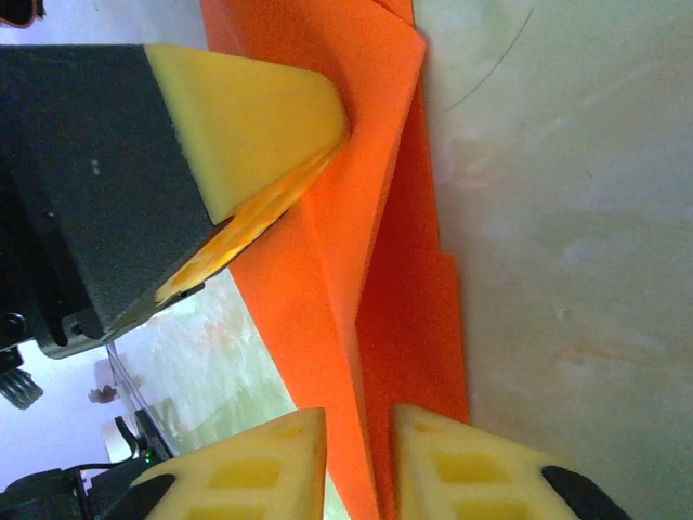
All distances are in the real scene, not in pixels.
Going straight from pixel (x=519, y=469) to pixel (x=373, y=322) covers 0.05 meters.
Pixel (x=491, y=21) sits 0.07 meters from the camera.
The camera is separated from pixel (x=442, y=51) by 0.08 meters.
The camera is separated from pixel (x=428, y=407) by 0.10 meters.
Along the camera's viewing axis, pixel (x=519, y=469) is 0.06 meters out.
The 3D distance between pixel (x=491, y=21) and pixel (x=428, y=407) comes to 0.08 meters.
